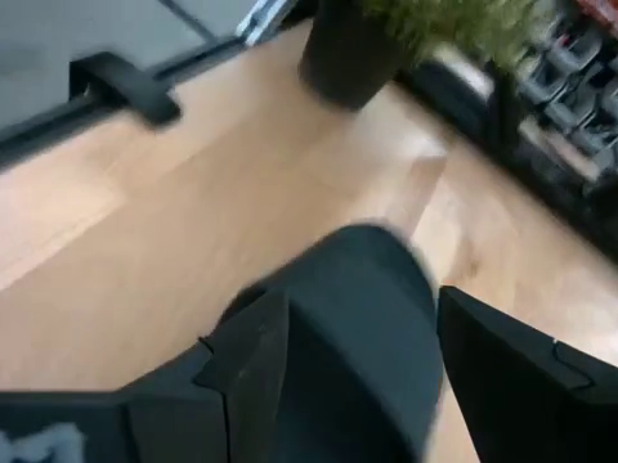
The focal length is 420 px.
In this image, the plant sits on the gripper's right.
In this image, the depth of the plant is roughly 0.22 meters.
